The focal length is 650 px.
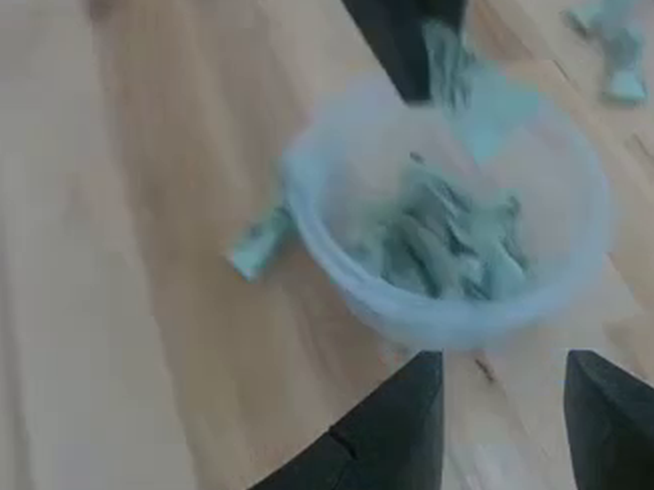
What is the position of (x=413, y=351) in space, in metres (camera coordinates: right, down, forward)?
(0.032, 0.038, 0.233)

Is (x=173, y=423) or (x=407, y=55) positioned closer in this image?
(x=407, y=55)

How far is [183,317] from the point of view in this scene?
24.0 centimetres

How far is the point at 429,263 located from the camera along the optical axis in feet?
0.763

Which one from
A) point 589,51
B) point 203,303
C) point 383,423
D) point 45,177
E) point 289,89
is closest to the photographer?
point 383,423

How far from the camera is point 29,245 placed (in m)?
0.257

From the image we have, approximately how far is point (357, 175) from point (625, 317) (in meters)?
0.119

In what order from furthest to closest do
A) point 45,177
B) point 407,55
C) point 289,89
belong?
point 289,89, point 45,177, point 407,55

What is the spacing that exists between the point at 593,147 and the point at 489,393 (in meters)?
0.139

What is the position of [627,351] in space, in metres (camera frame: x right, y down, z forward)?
(0.114, 0.041, 0.231)

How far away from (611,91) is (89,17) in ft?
0.833

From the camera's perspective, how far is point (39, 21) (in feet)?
1.079

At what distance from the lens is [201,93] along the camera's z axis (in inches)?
12.00

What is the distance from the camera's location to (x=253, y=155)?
11.18 inches

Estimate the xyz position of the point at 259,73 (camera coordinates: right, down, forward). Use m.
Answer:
(-0.030, -0.080, 0.313)

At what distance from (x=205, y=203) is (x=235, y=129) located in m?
0.042

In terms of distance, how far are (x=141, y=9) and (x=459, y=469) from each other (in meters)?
0.263

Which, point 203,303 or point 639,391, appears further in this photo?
point 203,303

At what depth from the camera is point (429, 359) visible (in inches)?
3.94

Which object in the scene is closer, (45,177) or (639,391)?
(639,391)

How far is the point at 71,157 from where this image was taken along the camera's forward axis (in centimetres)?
28.2

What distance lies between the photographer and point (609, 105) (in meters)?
0.308
